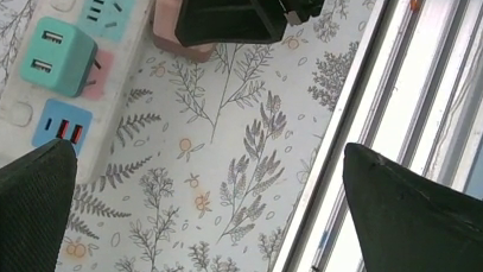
Is the blue outlet near <67, 121> down or up from the teal plug near <58, 61>, going by the image?
down
Assess: is the teal plug near <58, 61> too wide for a finger spread of 4 inches? Return a boolean.
False
